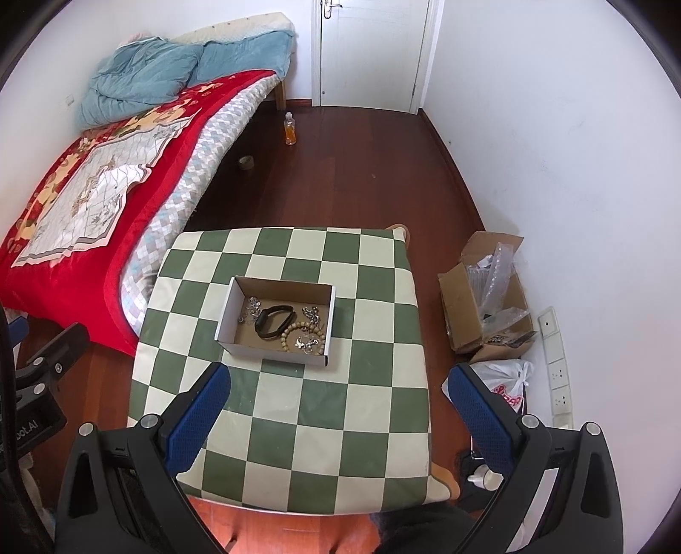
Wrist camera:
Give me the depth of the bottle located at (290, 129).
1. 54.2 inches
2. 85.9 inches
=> 1. 54.2 inches
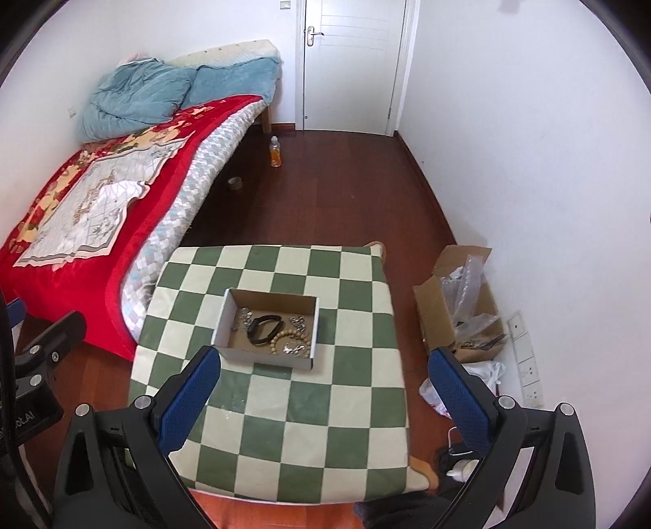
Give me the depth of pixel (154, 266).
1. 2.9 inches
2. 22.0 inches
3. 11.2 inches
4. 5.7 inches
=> 2. 22.0 inches
